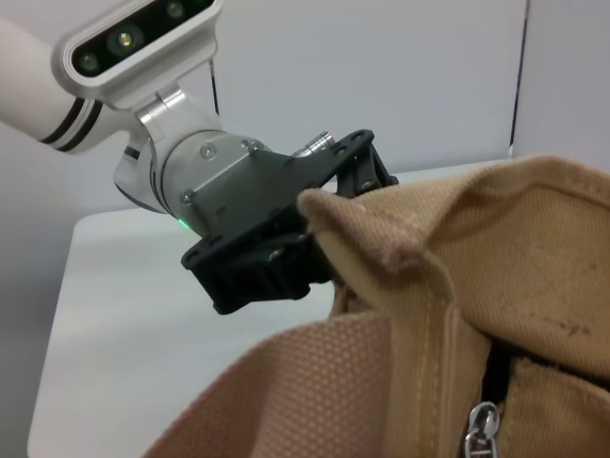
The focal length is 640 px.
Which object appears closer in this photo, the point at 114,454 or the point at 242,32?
the point at 114,454

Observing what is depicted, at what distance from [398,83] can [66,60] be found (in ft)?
2.013

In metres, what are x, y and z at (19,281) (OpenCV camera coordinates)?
(-0.354, 0.066, 0.806)

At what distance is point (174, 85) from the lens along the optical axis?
0.274 meters

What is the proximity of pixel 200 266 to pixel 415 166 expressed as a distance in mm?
696

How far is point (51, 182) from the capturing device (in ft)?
2.453

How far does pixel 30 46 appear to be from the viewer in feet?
1.173

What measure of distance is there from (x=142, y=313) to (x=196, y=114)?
14.91 inches

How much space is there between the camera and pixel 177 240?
0.740 meters

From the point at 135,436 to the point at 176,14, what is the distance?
343mm

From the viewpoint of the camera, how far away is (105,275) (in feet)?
2.232

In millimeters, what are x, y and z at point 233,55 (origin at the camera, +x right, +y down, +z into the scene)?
(-82, -200, 752)

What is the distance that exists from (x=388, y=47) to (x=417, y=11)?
0.171 feet

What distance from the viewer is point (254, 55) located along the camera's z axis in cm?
75.7

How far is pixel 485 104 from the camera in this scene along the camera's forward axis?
0.854m

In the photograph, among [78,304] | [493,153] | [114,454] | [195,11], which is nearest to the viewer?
[195,11]

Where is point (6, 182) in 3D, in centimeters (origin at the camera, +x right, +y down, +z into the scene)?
(-33.7, -5.2, 73.8)

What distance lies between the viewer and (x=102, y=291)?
2.150 feet

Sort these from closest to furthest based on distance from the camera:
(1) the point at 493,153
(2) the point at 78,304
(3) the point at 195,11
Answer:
(3) the point at 195,11
(2) the point at 78,304
(1) the point at 493,153

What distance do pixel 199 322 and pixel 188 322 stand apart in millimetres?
10

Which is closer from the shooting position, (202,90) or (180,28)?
(180,28)

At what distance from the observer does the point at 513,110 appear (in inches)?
34.07

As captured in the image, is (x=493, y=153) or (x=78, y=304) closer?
(x=78, y=304)
